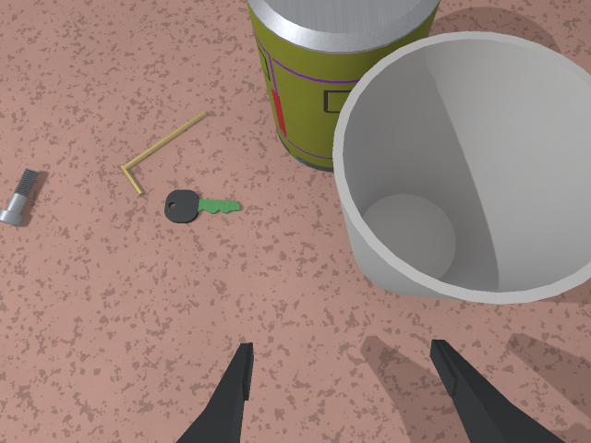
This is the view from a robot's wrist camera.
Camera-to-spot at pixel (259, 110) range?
9.8 inches.
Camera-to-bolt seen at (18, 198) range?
9.2 inches.
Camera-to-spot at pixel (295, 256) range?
8.7 inches.
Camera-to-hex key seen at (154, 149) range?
9.6 inches.
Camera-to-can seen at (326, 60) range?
5.3 inches.
